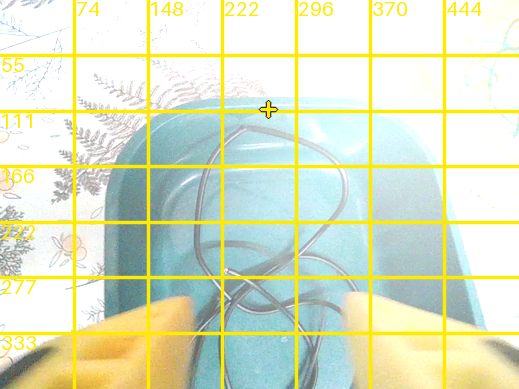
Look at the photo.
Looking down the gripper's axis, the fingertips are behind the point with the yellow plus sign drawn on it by 0.089 metres.
